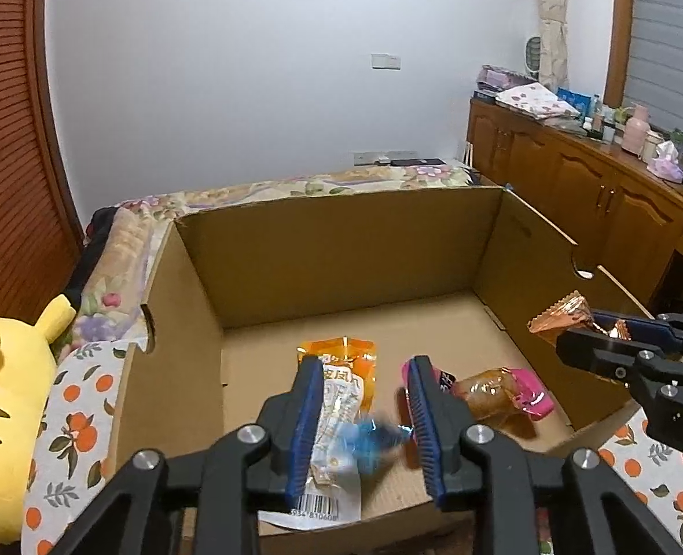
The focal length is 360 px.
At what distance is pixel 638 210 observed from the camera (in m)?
1.002

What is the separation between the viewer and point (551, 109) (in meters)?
1.423

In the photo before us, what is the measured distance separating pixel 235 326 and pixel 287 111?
70.01 inches

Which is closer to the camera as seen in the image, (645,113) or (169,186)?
(645,113)

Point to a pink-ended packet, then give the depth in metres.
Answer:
(504,392), 0.238 metres

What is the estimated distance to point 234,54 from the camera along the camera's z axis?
1542 millimetres

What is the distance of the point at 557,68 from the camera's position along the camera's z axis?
1485 mm

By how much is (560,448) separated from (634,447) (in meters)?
0.203

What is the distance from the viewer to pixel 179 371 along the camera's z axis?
8.13 inches

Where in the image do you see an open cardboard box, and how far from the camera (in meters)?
(342, 250), 0.317 meters

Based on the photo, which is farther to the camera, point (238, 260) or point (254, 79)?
point (254, 79)

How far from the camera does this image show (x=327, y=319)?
35.0 cm

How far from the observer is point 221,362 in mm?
305

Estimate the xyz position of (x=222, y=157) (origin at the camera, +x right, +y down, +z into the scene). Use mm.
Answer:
(-686, -680, 1872)

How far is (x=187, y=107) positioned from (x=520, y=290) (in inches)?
75.54

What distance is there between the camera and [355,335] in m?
0.334

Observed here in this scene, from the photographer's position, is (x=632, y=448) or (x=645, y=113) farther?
(x=645, y=113)

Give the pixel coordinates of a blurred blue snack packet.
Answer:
(371, 438)

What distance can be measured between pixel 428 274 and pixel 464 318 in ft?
0.195

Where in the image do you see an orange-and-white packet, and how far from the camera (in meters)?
(339, 377), 0.270 meters

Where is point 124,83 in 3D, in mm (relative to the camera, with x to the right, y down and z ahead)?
(-1188, -1030, 1440)
